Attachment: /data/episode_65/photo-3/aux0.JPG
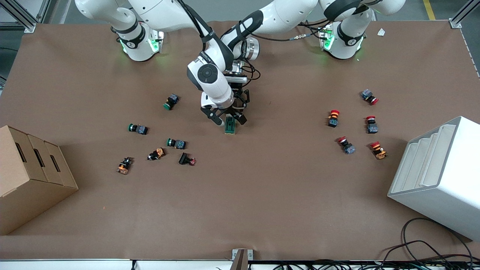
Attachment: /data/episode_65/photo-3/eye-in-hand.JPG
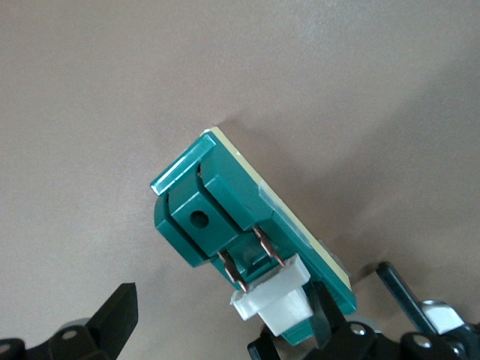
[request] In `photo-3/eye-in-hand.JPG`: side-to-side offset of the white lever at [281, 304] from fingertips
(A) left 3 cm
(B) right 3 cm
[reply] B
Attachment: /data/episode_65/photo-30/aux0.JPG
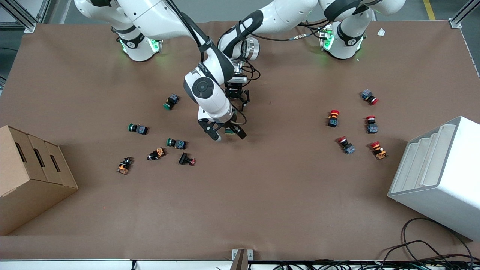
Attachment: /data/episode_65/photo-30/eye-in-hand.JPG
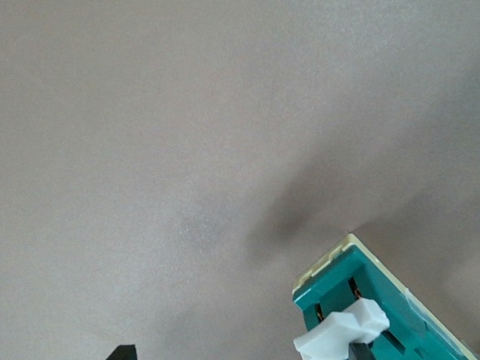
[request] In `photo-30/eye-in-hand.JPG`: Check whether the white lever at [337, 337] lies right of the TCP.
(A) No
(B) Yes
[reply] B
